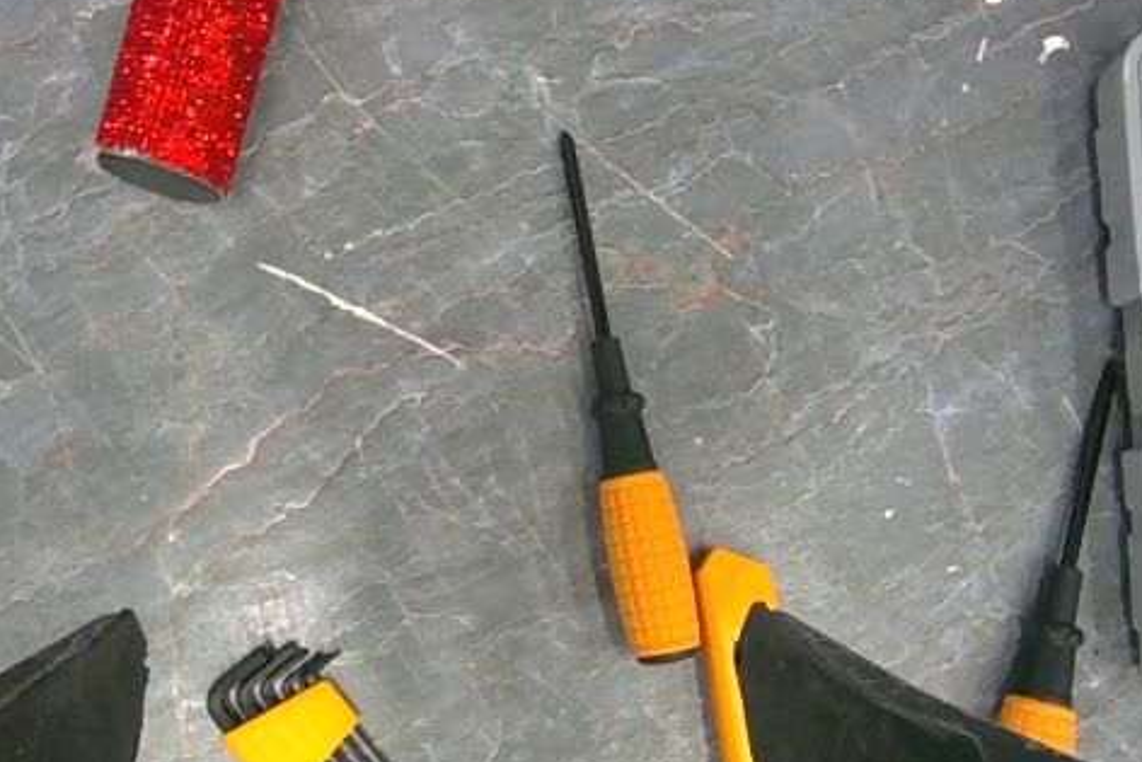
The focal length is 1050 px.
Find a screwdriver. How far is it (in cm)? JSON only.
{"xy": [642, 528], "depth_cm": 30.1}
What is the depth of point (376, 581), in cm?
31.9
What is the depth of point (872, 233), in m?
0.32
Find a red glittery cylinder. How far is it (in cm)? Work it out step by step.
Position in the image: (158, 119)
Opposite edges: (126, 31), (259, 67)
Apparent size = sqrt((259 - 126)^2 + (67 - 31)^2) = 138 px
Actual size: about 3.7 cm
Depth = focal length * actual size / apparent size = 1050 * 3.7 / 138 = 28.2 cm
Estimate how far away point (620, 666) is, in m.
0.32
